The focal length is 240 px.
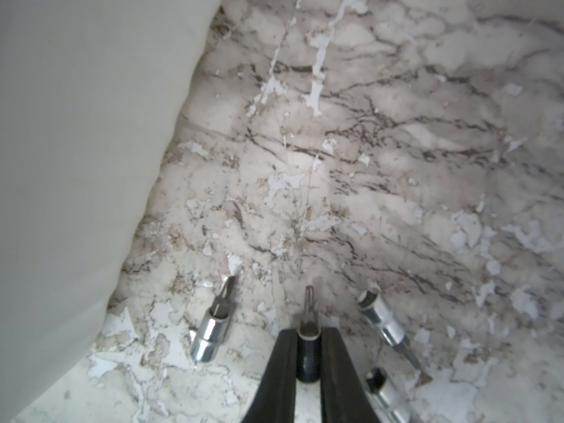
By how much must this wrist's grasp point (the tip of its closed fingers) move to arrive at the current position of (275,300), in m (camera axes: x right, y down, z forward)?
(-0.011, -0.016, 0.004)

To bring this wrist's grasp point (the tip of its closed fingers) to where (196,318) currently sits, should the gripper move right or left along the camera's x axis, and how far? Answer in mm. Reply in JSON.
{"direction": "left", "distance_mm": 46}

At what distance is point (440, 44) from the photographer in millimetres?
77

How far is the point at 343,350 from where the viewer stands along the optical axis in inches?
3.13

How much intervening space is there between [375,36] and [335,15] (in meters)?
0.016

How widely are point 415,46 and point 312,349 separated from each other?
0.107 metres

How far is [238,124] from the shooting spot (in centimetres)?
9.3

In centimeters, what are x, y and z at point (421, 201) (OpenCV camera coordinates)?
(5.3, -0.4, 8.5)

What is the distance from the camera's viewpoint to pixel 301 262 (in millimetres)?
95

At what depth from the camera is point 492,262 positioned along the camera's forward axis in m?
0.083

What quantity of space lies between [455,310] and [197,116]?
0.122 meters

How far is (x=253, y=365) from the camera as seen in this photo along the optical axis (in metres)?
0.104

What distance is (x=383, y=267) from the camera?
0.090 m

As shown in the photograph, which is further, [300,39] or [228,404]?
[228,404]

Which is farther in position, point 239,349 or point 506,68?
point 239,349

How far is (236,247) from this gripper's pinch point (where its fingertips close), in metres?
0.045

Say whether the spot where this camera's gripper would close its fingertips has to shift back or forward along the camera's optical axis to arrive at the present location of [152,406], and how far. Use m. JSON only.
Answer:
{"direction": "forward", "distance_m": 0.020}

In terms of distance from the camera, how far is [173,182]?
0.330 feet

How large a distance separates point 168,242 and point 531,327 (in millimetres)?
147

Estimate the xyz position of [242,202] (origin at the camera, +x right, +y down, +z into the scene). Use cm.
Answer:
(-1.5, -0.3, 9.7)

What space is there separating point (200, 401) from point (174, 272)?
0.185 feet

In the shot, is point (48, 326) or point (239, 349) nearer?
point (48, 326)

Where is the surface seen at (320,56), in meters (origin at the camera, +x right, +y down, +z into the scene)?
(0.014, -0.052, 0.084)

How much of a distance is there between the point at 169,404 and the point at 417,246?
0.127m

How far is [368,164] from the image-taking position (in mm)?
86
